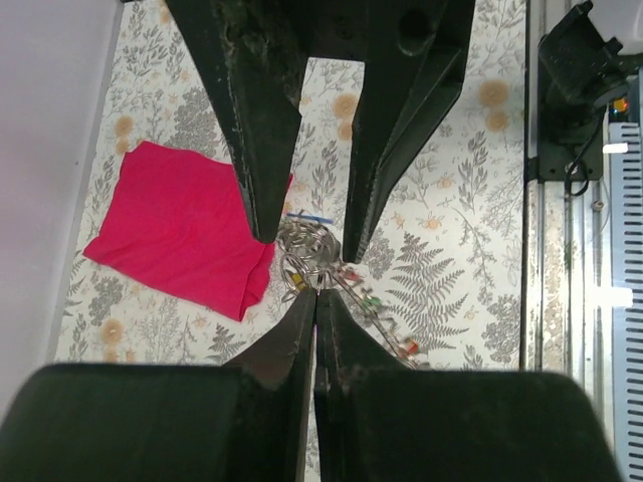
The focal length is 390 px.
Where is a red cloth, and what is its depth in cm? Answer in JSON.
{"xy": [175, 231], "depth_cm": 60.1}
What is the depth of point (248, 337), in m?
0.555
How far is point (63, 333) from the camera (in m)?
0.646
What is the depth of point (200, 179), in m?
0.606
